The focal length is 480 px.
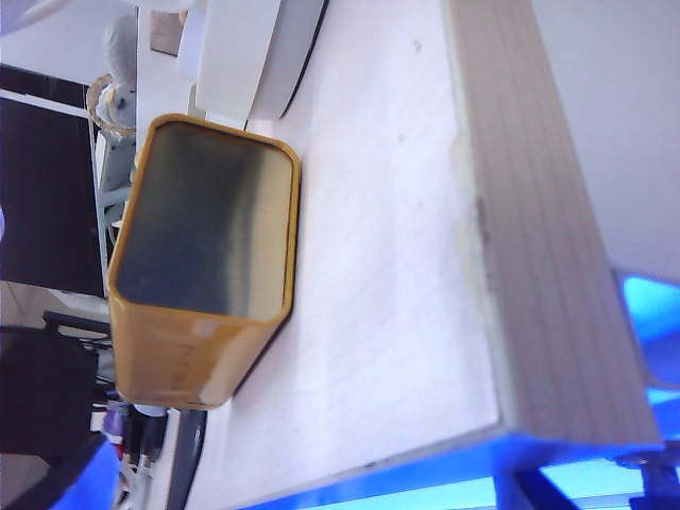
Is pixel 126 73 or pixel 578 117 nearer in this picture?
pixel 578 117

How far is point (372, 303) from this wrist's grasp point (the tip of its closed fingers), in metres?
0.031

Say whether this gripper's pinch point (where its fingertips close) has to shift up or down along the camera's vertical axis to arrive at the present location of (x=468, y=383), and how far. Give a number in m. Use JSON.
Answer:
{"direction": "up", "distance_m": 0.019}

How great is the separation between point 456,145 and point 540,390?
4.2 centimetres

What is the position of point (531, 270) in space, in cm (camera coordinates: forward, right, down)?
(7.0, 2.7, 0.2)

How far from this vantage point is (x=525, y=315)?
65mm

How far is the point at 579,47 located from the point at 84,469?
0.425ft

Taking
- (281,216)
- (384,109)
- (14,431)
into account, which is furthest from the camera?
(14,431)

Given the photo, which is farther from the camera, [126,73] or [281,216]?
[126,73]

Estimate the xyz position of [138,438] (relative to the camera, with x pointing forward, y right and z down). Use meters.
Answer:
(1.771, -0.756, 0.674)

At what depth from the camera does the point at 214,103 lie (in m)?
0.264

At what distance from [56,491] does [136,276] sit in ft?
0.276

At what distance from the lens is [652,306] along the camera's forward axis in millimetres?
90

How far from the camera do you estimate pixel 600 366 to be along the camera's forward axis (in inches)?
2.60

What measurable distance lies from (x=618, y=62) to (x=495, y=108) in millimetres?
42

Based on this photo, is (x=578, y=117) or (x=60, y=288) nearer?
(x=578, y=117)

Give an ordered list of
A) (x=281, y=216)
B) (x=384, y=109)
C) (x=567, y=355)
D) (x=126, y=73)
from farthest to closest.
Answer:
(x=126, y=73), (x=281, y=216), (x=384, y=109), (x=567, y=355)

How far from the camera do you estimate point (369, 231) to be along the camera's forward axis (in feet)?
0.376

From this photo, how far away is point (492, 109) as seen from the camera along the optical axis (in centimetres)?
8.5

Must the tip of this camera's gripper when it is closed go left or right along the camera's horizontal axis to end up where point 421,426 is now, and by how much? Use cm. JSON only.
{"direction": "right", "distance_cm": 2.1}

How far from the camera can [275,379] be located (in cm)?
17.8

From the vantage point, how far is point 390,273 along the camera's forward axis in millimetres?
98

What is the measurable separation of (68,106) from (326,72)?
0.524 meters

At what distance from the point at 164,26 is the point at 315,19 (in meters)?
0.317

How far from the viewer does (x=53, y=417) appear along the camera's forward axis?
1645 millimetres

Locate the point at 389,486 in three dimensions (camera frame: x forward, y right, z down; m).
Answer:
(0.105, 0.009, 0.050)

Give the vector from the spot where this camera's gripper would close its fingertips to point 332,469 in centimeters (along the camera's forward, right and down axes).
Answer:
(1.3, 0.6, 1.1)
